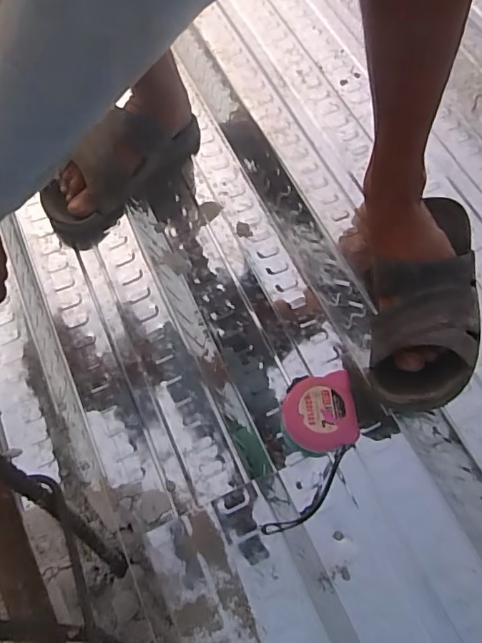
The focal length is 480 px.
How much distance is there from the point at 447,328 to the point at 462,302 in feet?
0.13

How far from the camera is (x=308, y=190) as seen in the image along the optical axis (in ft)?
2.00

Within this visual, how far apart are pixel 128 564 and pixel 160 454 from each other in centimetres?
10.3

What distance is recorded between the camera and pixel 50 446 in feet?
1.83

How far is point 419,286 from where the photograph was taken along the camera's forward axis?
490mm

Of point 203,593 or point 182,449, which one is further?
point 182,449

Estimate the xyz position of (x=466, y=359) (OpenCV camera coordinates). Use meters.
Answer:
(0.228, 0.038, 0.484)

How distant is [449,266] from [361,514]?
277 mm

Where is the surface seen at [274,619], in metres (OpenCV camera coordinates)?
(0.030, 0.263, 0.424)

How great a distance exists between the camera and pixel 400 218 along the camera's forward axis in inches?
19.36

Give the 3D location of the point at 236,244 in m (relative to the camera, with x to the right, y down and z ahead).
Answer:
(-0.006, -0.101, 0.632)

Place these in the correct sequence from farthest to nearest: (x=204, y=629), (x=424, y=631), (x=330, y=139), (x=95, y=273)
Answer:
(x=330, y=139)
(x=95, y=273)
(x=424, y=631)
(x=204, y=629)

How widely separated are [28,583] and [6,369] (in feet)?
0.97

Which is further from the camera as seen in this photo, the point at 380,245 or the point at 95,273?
the point at 95,273

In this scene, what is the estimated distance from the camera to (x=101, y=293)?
56.2 cm

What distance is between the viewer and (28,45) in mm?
242

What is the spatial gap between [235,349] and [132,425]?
0.503 ft

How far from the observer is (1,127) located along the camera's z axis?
0.27 metres

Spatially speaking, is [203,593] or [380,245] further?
[380,245]

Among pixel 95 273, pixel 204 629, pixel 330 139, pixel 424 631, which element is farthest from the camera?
pixel 330 139

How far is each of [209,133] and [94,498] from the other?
521 millimetres

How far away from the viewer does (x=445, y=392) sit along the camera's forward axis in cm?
47.3

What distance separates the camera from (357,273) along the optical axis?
0.58m
